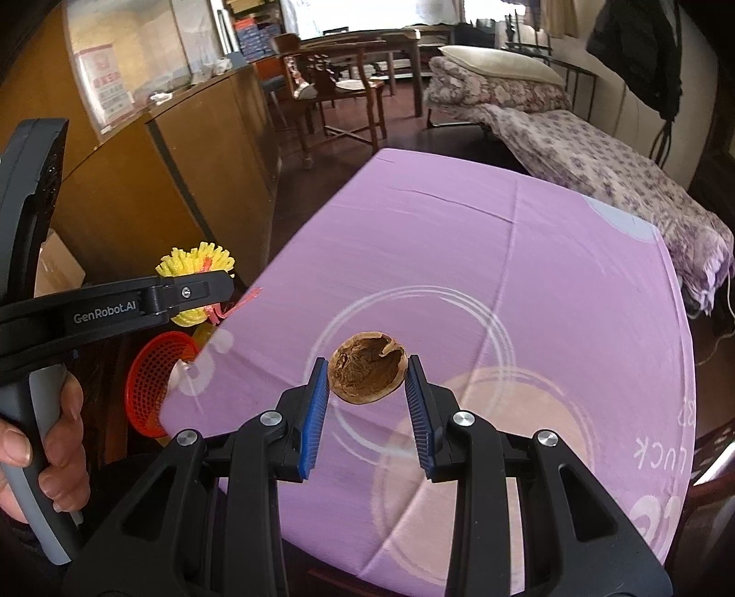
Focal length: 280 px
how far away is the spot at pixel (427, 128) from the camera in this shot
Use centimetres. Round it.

Around 167 cm.

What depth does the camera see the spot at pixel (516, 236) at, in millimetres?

Around 266 mm.

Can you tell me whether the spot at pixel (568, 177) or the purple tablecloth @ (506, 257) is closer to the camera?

The purple tablecloth @ (506, 257) is in front.

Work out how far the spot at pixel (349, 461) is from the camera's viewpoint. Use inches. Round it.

I'd say 6 in.

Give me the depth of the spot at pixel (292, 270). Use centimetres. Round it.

27 cm.

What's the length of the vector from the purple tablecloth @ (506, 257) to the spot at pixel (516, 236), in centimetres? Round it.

Around 4 cm.

